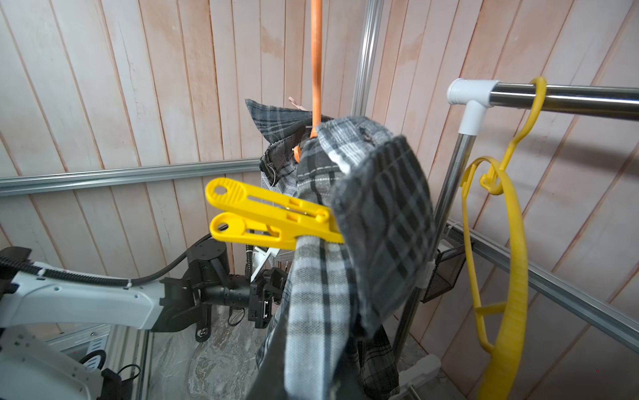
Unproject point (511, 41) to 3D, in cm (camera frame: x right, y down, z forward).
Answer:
(38.9, -27.4, 42.1)

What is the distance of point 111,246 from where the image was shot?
61.0 cm

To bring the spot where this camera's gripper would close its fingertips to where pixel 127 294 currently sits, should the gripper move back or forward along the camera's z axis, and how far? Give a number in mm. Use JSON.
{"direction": "forward", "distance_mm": 233}

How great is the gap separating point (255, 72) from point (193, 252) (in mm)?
459

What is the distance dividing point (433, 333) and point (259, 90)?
84.2cm

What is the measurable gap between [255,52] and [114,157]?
426 mm

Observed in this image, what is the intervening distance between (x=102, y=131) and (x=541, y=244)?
0.956m

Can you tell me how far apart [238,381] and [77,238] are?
0.533 meters

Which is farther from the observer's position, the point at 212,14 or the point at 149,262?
the point at 149,262

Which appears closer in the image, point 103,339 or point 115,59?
point 115,59

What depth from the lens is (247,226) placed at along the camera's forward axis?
92 mm

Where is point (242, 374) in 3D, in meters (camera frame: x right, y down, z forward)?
(-0.164, 0.425, 0.573)

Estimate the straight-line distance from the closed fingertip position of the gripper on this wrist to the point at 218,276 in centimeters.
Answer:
35.8

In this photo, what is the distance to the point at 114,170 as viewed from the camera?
0.542m

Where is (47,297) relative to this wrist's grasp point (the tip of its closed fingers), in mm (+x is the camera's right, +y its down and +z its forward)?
(-320, 65, 179)

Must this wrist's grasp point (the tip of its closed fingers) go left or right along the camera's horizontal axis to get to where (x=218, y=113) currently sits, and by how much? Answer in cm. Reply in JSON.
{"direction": "left", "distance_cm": 24.1}

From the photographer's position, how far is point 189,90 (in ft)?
1.831

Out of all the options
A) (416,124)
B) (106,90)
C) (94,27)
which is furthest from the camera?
(416,124)

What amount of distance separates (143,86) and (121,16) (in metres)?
0.121

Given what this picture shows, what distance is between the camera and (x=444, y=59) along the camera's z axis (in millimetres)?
528

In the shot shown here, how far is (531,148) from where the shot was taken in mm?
428

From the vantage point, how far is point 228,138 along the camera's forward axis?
64.2 centimetres

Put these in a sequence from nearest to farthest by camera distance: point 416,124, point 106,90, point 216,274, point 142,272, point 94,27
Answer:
1. point 216,274
2. point 94,27
3. point 106,90
4. point 416,124
5. point 142,272

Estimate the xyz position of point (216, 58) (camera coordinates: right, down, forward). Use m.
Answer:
(-0.225, -0.321, 0.555)

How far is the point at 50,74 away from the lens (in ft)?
1.451

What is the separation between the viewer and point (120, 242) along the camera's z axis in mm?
618

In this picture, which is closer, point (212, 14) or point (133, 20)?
point (133, 20)
